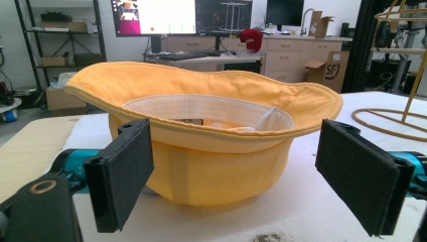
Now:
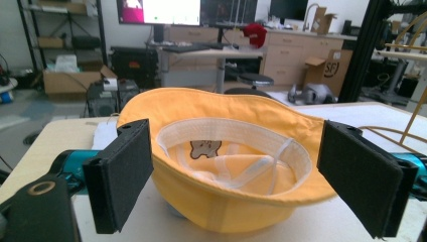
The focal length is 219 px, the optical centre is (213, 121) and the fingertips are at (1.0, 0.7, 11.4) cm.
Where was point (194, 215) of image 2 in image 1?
[158, 183]
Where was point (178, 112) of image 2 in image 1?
[152, 87]
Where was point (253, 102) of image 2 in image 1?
[234, 77]
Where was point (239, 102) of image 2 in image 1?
[219, 78]
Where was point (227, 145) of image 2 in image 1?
[209, 124]
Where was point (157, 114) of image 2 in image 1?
[124, 85]
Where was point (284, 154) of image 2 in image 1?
[268, 124]
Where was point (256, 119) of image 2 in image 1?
[238, 93]
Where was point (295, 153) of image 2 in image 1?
[279, 121]
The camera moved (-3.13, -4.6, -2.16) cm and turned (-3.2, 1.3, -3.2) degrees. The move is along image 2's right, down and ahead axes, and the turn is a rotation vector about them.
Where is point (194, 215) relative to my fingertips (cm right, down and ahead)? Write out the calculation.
Same point in image 1: (158, 183)
Lens distortion: small
Without the rotation = (158, 183) rotated by (3.2, -1.3, 3.2) degrees = (150, 167)
Shift in y = 167 - 215 = -48 px
Pixels from centre = 167 - 121 = 46 px
Depth = (focal length * move down - pixels from centre * move ahead) / shift = (219 * (-4.6) - 46 * (-2.16)) / (-48) = (-1007.4 - (-99.36)) / (-48) = -908.04 / (-48) = 18.9 cm
Right of the camera = (x - centre x) * depth / focal length = (194 - 213) * 18.9 / 219 = -1.6 cm
Down from the camera = (y - centre y) * depth / focal length = (215 - 121) * 18.9 / 219 = 8.1 cm
From the fingertips = (right, down, depth) - fingertips = (-1.6, 8.1, 18.9) - (1.0, 0.7, 11.4) = (-2.6, 7.4, 7.5) cm
Would the fingertips close on that exact spot? no
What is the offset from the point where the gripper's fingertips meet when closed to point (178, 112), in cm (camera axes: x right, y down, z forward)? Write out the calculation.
Same point in image 1: (152, 87)
Lens distortion: small
Without the rotation = (152, 87) rotated by (3.2, -1.3, 3.2) degrees = (148, 71)
Shift in y = 71 - 112 = -41 px
Pixels from centre = 71 - 121 = -50 px
Depth = (focal length * move down - pixels from centre * move ahead) / shift = (219 * (-4.6) - (-50) * (-2.16)) / (-41) = (-1007.4 - 108) / (-41) = -1115.4 / (-41) = 27.2 cm
Right of the camera = (x - centre x) * depth / focal length = (178 - 213) * 27.2 / 219 = -4.3 cm
Down from the camera = (y - centre y) * depth / focal length = (112 - 121) * 27.2 / 219 = -1.1 cm
From the fingertips = (right, down, depth) - fingertips = (-4.3, -1.1, 27.2) - (1.0, 0.7, 11.4) = (-5.3, -1.8, 15.8) cm
Would the fingertips close on that exact spot? no
